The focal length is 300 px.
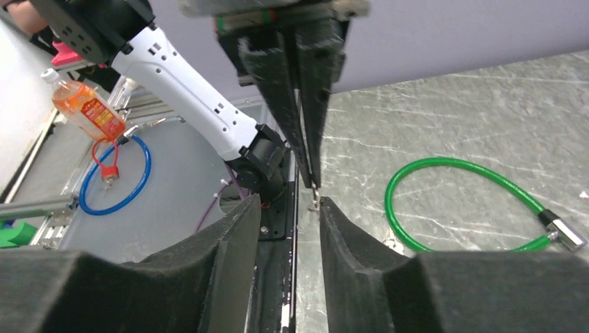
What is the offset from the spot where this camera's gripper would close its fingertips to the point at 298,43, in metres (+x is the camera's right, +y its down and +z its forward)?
(0.005, -0.079, -0.001)

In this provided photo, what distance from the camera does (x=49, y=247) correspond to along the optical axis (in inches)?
24.58

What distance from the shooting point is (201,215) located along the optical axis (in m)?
0.58

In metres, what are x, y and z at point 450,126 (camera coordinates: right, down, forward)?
(0.286, -0.073, 0.570)

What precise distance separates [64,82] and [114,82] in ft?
1.28

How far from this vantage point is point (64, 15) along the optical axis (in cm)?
30.3

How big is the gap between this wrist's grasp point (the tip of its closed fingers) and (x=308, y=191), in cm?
40.9

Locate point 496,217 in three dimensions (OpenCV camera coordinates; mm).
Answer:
(295, 79, 449)

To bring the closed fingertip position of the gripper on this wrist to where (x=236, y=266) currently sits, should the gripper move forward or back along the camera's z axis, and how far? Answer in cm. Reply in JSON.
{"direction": "back", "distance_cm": 5.1}

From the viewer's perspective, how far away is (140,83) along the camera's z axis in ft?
1.21

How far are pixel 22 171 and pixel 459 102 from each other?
9.441 ft

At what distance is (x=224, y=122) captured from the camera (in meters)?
0.42

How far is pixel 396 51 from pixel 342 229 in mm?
651

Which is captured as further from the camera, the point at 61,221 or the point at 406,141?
the point at 61,221

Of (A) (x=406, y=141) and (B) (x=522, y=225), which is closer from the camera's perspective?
(B) (x=522, y=225)

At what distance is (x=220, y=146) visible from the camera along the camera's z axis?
0.43 m

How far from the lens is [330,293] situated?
0.314ft

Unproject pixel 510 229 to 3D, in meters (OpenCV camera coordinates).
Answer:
(0.305, 0.094, 0.434)

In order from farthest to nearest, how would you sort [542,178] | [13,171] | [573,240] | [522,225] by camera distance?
1. [13,171]
2. [542,178]
3. [522,225]
4. [573,240]

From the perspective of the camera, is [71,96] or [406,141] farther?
[71,96]

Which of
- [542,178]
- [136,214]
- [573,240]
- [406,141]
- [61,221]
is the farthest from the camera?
[61,221]

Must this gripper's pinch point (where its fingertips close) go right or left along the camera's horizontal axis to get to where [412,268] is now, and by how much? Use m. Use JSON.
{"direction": "right", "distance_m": 0.019}

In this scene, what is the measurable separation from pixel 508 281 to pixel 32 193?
275.1 cm

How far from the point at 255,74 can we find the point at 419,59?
61.6cm

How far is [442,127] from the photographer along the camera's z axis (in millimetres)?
572

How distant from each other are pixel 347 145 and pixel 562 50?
52.4cm

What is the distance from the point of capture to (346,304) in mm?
63
